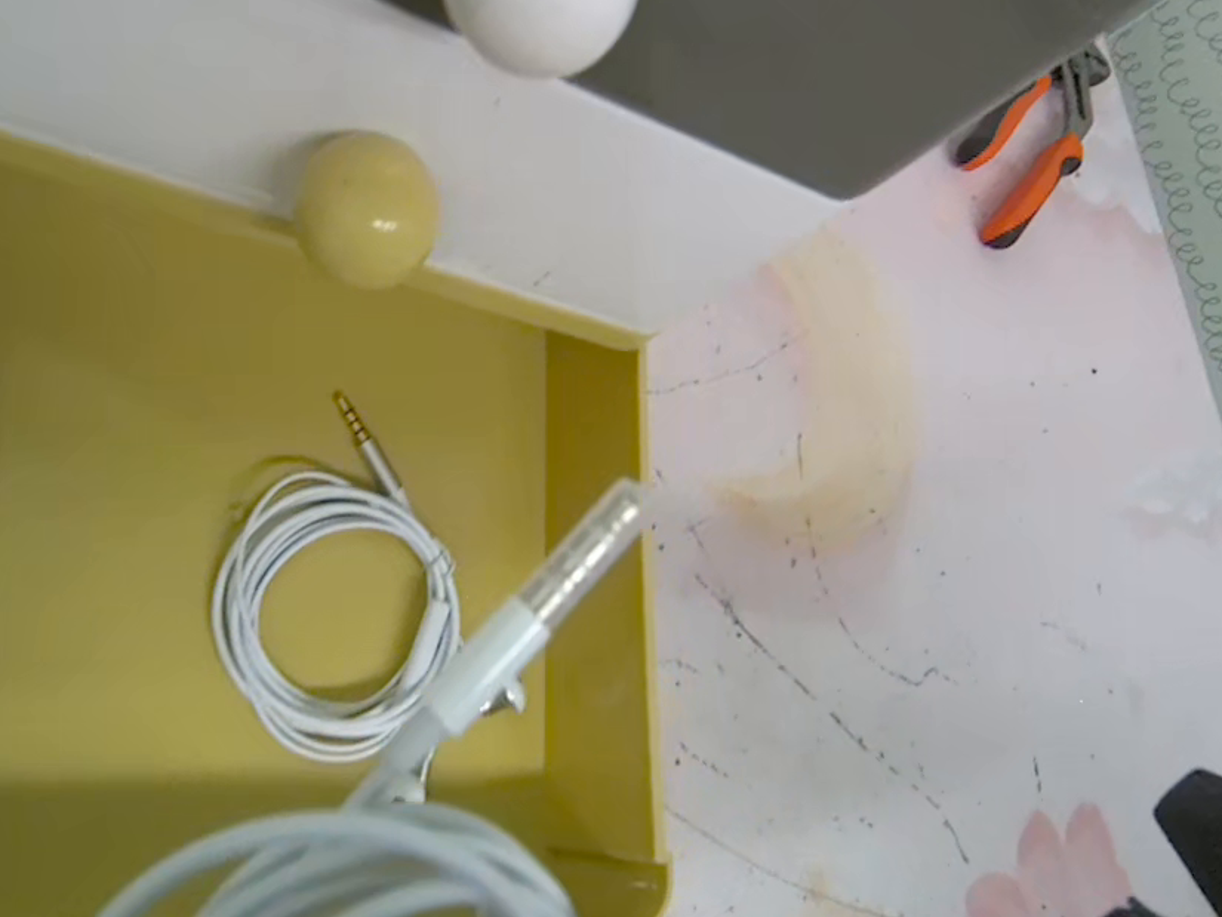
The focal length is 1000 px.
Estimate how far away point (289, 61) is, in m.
0.175
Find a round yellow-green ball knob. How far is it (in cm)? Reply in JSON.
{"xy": [368, 214], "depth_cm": 18.8}
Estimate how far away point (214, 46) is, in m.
0.173
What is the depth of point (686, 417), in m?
0.372
